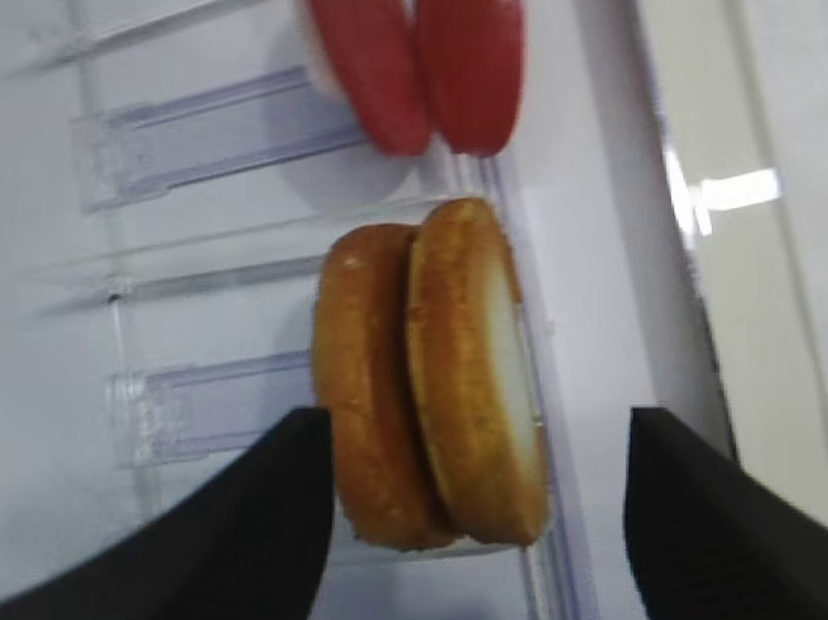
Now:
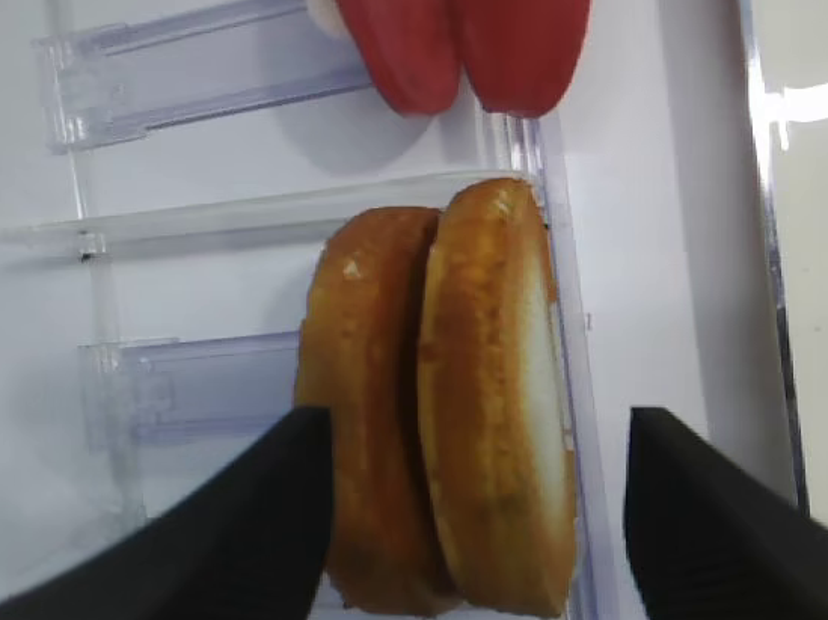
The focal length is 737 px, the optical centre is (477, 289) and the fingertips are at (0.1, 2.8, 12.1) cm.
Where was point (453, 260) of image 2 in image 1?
[430, 249]
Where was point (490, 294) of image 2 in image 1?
[460, 269]
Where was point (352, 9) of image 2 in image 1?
[342, 67]
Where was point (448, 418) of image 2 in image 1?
[433, 360]
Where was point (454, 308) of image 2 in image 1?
[433, 281]
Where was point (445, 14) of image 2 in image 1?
[417, 81]
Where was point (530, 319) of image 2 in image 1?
[492, 285]
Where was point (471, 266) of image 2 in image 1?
[444, 251]
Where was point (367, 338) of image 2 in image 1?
[366, 308]
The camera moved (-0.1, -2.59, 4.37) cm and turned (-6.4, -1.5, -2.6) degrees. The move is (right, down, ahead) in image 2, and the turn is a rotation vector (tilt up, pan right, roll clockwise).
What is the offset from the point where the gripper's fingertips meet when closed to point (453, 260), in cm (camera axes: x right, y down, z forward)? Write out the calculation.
In image 1: (430, 249)
Lens distortion: small
With the camera's turn undone = (430, 249) rotated by (6.4, 1.5, 2.6) degrees = (453, 164)
Disparity in y = 164 − 260 = -96 px
Pixels from centre = 164 − 289 = -125 px
Depth = (focal length × move down − pixels from centre × move ahead) / disparity = (737 × (-2.59) − (-125) × 4.37) / (-96) = (-1908.83 − (-546.25)) / (-96) = -1362.58 / (-96) = 14.2 cm
Right of the camera = (x − centre x) × depth / focal length = (453 − 477) × 14.2 / 737 = -0.5 cm
Down from the camera = (y − centre y) × depth / focal length = (260 − 289) × 14.2 / 737 = -0.6 cm
From the fingertips = (right, down, depth) − fingertips = (-0.5, -0.6, 14.2) − (0.1, 2.8, 12.1) = (-0.6, -3.4, 2.1) cm
Between the fingers? no
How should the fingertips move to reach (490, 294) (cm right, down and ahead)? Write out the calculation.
In image 1: (460, 269)
Lens distortion: small
With the camera's turn undone = (460, 269) rotated by (6.4, 1.5, 2.6) degrees = (482, 186)
Disparity in y = 186 − 294 = -108 px
Pixels from centre = 186 − 289 = -103 px
Depth = (focal length × move down − pixels from centre × move ahead) / disparity = (737 × (-2.59) − (-103) × 4.37) / (-108) = (-1908.83 − (-450.11)) / (-108) = -1458.72 / (-108) = 13.5 cm
Right of the camera = (x − centre x) × depth / focal length = (490 − 477) × 13.5 / 737 = 0.2 cm
Down from the camera = (y − centre y) × depth / focal length = (294 − 289) × 13.5 / 737 = 0.1 cm
From the fingertips = (right, down, depth) − fingertips = (0.2, 0.1, 13.5) − (0.1, 2.8, 12.1) = (0.1, -2.7, 1.4) cm
Between the fingers? no
